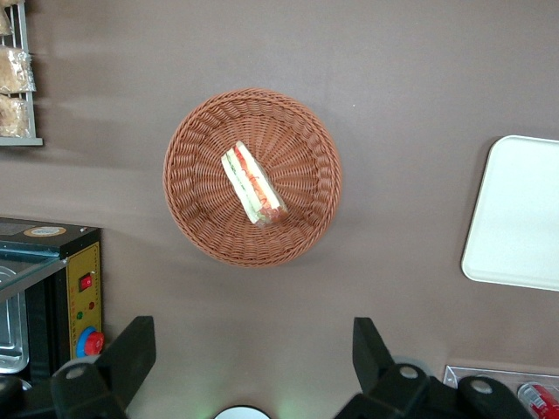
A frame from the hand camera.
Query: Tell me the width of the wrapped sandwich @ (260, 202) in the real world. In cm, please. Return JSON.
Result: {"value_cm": 5.3}
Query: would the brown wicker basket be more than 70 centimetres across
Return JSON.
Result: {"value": false}
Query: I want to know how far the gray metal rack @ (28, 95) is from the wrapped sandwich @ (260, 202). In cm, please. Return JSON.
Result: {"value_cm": 43.5}
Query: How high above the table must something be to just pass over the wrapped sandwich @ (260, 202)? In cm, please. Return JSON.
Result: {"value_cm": 13.0}
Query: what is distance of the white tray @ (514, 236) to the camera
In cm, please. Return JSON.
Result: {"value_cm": 61.2}
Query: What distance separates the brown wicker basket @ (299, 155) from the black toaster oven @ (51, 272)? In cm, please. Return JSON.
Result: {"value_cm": 42.6}
